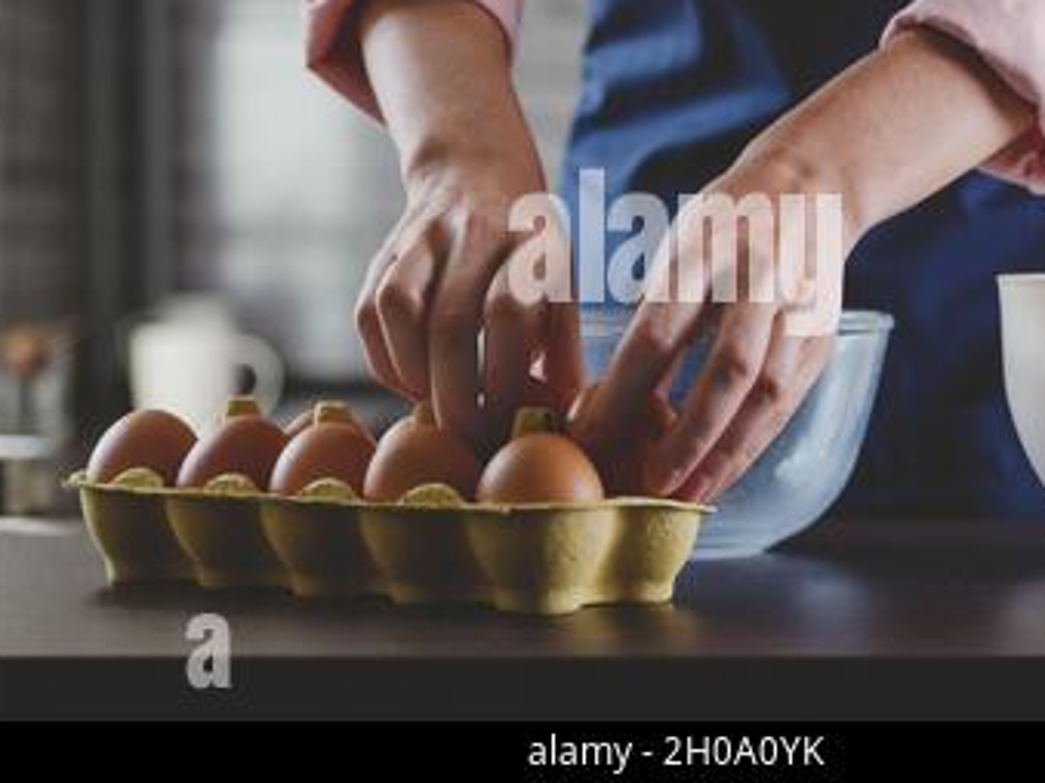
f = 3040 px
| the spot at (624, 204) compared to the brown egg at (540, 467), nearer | brown egg at (540, 467) |
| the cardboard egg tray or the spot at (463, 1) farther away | spot at (463, 1) |
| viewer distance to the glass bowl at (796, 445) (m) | 1.4 |
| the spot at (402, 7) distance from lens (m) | 1.5 |
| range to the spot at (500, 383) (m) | 1.3 |
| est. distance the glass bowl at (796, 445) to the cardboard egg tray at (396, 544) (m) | 0.2 |
